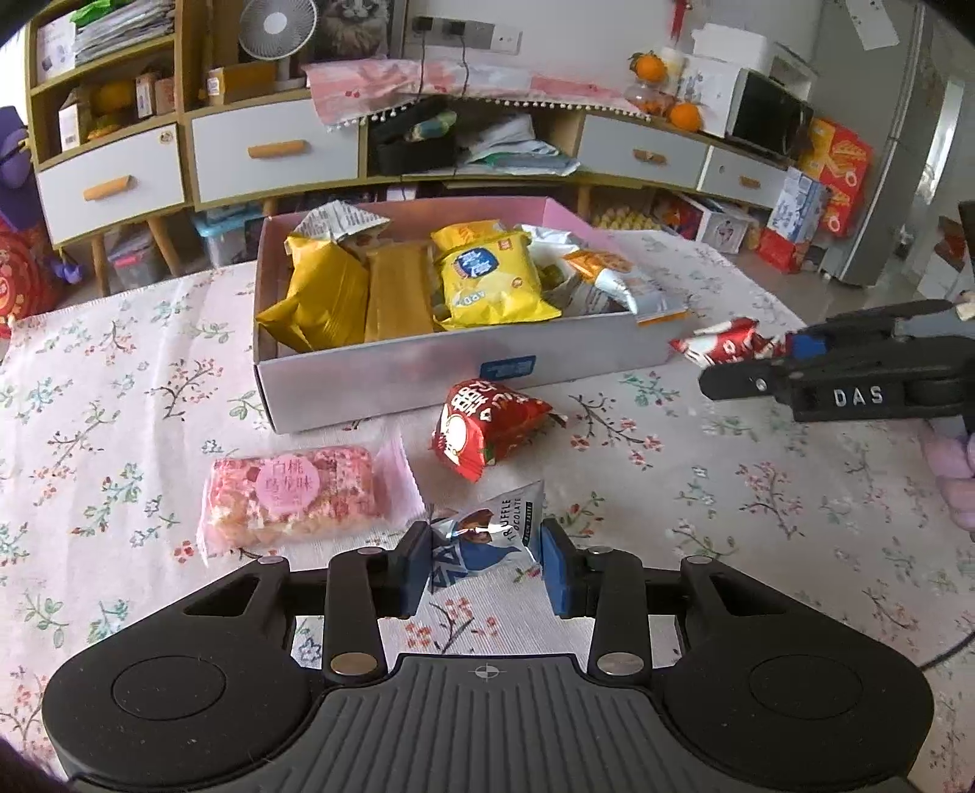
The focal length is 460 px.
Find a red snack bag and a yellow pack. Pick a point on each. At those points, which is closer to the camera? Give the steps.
Red snack bag: at (485, 419), depth ≈ 18.9 cm
Yellow pack: at (492, 285), depth ≈ 22.6 cm
Depths: 18.9 < 22.6
Closer: red snack bag
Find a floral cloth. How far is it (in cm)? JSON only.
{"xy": [123, 394], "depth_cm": 21.8}
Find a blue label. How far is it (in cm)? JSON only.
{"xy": [516, 367], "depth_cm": 23.8}
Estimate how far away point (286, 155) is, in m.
0.759
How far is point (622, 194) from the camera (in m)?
1.345
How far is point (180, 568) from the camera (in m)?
0.157
